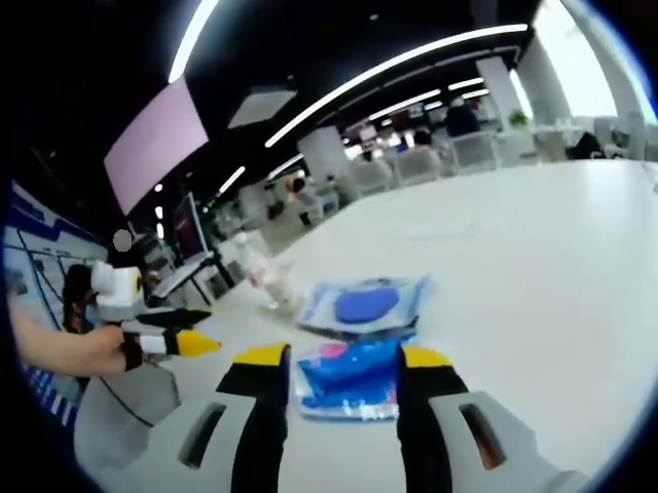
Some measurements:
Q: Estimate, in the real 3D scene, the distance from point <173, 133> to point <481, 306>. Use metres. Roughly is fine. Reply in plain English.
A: I get 0.99 m.
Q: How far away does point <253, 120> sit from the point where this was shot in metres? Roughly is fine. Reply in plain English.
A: The camera is 2.97 m from point <253, 120>.
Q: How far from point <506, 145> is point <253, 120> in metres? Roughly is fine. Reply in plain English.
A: It comes to 3.84 m.
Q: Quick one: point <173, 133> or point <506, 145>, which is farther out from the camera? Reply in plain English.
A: Point <506, 145> is the farther one.
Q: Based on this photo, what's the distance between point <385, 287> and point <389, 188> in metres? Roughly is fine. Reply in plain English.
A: Straight line: 2.89 m.
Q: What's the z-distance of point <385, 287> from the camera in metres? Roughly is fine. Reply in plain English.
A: Close to 0.35 m.
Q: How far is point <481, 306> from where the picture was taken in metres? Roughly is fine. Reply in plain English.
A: Depth: 0.23 m.
